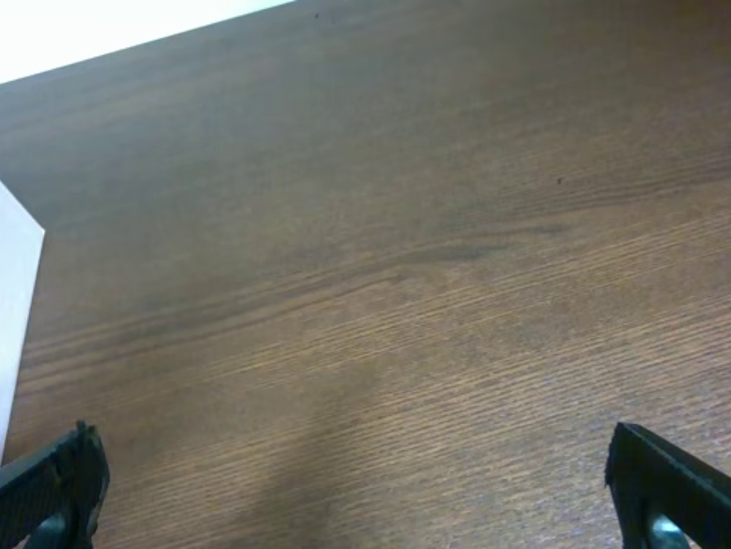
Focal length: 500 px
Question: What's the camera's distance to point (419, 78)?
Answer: 40.8 centimeters or so.

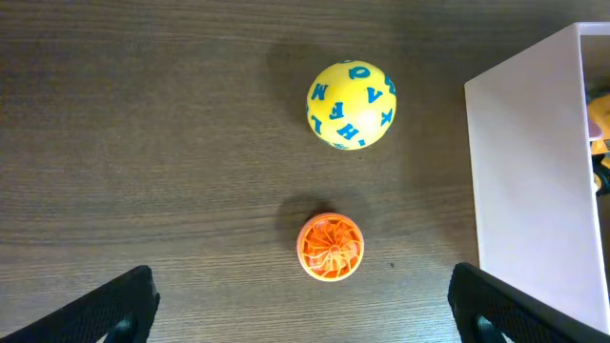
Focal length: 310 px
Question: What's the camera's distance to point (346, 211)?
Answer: 26.4 centimeters or so.

